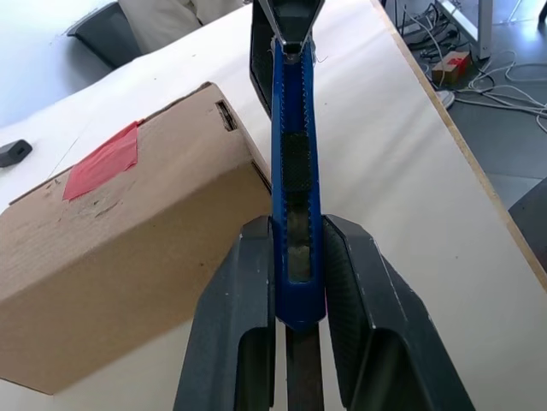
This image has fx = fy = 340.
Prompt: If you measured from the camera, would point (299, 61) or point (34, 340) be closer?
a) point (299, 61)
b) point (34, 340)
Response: a)

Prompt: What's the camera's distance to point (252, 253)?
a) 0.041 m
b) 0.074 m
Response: b)

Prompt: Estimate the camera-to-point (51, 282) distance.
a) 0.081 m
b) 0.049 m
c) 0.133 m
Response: c)

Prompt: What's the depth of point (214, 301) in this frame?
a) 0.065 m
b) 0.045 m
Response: a)

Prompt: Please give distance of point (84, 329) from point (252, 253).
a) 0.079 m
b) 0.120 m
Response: b)

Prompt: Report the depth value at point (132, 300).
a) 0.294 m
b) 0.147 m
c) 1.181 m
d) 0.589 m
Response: b)

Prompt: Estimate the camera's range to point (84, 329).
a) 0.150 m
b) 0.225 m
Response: a)

